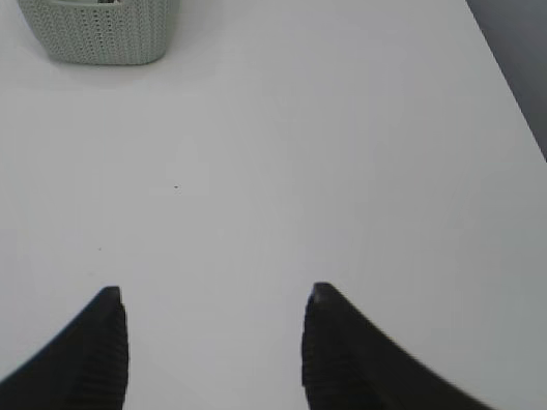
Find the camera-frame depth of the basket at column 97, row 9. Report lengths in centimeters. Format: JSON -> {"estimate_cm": 44.0}
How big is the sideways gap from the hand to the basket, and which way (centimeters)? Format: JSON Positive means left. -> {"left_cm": 9.2}
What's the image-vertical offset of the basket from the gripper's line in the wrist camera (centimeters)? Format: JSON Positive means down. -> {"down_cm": -3.4}
